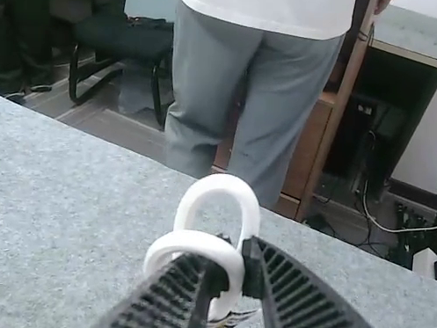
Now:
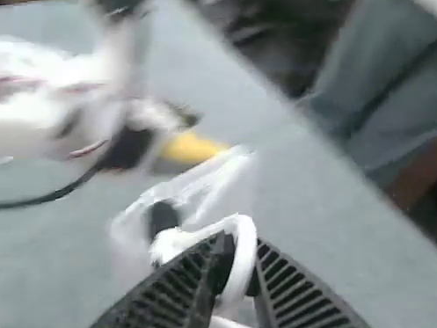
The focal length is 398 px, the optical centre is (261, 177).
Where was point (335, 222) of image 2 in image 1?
hidden
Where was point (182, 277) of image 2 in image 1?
on the gripper
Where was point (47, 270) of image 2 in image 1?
out of view
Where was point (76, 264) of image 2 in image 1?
out of view
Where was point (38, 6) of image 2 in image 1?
out of view
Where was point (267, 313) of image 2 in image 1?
on the gripper
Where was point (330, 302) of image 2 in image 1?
on the gripper
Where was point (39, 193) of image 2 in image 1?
out of view
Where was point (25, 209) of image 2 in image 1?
out of view
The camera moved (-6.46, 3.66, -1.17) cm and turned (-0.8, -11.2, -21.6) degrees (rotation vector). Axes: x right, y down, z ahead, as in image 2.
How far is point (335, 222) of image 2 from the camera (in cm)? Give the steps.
Match in image 1: hidden, so can't triangulate
Depth: about 50.5 cm
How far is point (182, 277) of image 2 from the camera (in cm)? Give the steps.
Match in image 1: it moves with the camera, so can't triangulate
Depth: about 10.8 cm
